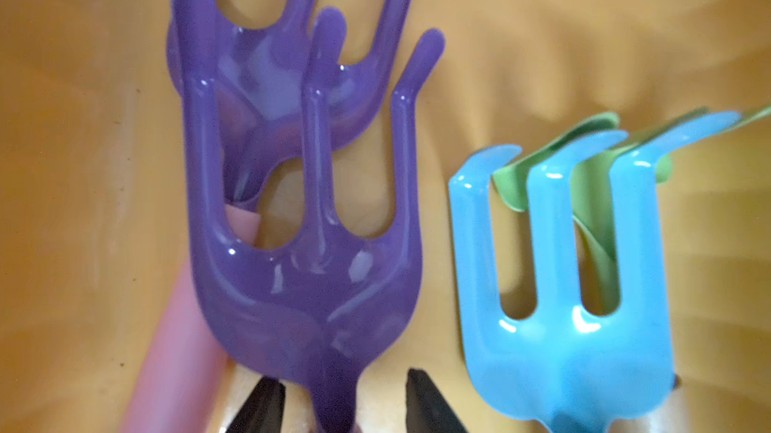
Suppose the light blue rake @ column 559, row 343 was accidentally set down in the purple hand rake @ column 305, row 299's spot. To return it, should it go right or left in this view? right
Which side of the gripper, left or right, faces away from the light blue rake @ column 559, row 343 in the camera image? left
